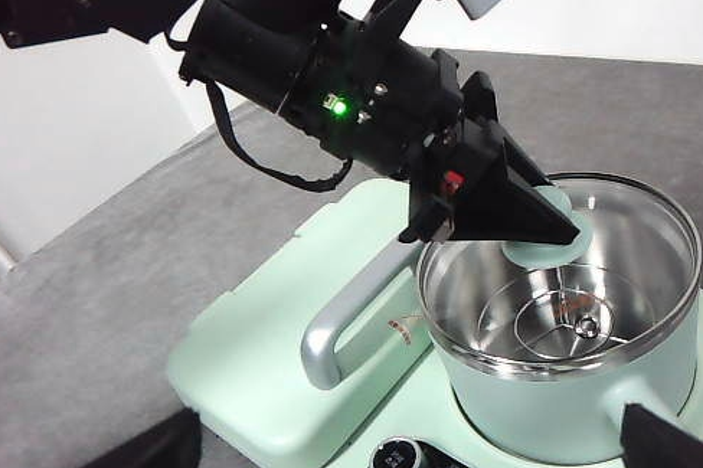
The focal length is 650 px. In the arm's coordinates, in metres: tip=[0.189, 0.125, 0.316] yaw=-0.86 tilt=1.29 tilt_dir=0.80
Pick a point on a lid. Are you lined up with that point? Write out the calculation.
Lid: at (587, 313)
Spot straight below the gripper: below the image
Offset right in the image ≈ 0.052 m
Offset up in the image ≈ 0.210 m
Image right, in the arm's axes = (cos(yaw), sin(yaw)) = (cos(-0.86), sin(-0.86)) = (0.652, -0.758)
Image up, in the arm's axes = (-sin(yaw), cos(yaw)) = (0.758, 0.652)
Move = offset right × image right + offset up × image up = 0.052 × (0.652, -0.758) + 0.210 × (0.758, 0.652) = (0.193, 0.098) m
Goal = tip + move = (0.189, 0.125) + (0.193, 0.098) = (0.382, 0.223) m
Distance to move = √(0.193² + 0.098²) = 0.216 m
Lined up (within 0.02 m)? 0.216 ≥ 0.02, so no
